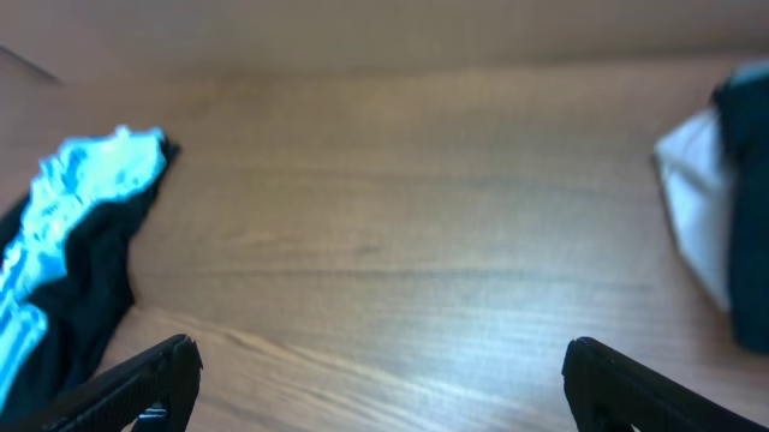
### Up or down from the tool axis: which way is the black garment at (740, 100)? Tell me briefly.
You'd move up.

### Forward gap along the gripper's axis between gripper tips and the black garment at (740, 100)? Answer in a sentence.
Moving straight along its axis, the tool tip reaches the level of the black garment at (740, 100) after 23.0 cm.

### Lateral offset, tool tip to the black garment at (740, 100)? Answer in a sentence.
The side-to-side move that centers the gripper on the black garment at (740, 100) is 26.9 cm right.

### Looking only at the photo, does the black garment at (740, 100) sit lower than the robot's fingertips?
No.

